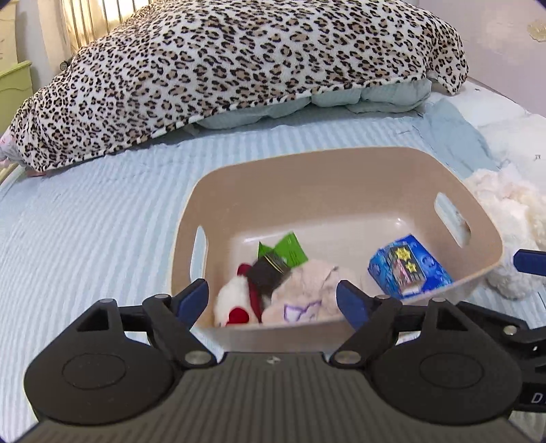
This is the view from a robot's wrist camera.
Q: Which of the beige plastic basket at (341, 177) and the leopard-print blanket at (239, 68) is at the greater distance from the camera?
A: The leopard-print blanket
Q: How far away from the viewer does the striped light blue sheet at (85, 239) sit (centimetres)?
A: About 36.0 cm
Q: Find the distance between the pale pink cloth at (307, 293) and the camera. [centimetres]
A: About 22.2 cm
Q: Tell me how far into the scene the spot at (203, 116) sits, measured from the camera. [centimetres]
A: About 55.2 cm
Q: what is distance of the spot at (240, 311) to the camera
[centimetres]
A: About 22.1 cm
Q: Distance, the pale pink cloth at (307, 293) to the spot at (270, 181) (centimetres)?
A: About 14.9 cm
